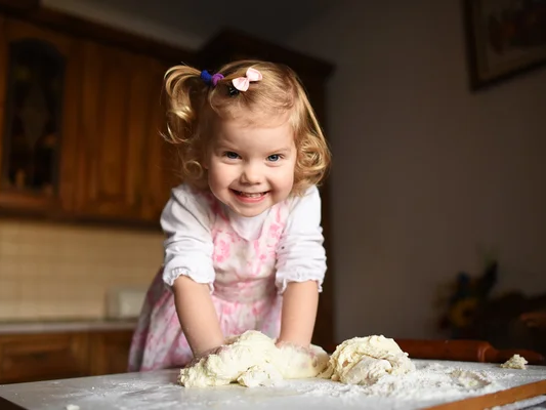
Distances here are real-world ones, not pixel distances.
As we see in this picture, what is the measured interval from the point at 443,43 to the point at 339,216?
926 millimetres

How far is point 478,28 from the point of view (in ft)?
6.68

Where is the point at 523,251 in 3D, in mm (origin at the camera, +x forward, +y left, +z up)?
(1833, -868, -161)

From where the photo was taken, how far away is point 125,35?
8.14 feet

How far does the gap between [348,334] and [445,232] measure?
0.73 metres

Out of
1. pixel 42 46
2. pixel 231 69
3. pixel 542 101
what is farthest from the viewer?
pixel 42 46

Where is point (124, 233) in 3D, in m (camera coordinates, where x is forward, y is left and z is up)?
(2.78, 0.78, -0.15)

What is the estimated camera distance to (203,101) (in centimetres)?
85

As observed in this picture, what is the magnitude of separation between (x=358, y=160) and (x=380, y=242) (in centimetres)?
42

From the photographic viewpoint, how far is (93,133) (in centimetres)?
240

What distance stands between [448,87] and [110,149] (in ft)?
4.96

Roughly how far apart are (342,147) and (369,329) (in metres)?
0.89

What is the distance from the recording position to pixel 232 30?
7.59 ft

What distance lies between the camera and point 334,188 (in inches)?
105

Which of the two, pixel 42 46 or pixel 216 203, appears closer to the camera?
pixel 216 203

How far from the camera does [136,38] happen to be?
252cm

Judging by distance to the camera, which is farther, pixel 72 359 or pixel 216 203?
pixel 72 359

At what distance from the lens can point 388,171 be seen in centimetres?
239

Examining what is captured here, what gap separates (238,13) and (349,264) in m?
1.44

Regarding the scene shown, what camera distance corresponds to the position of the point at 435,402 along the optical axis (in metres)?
0.46

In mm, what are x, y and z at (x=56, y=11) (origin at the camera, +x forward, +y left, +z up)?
(2279, 934, 834)

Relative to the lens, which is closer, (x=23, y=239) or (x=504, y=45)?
(x=504, y=45)

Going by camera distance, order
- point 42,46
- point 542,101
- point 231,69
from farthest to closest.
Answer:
point 42,46 > point 542,101 > point 231,69
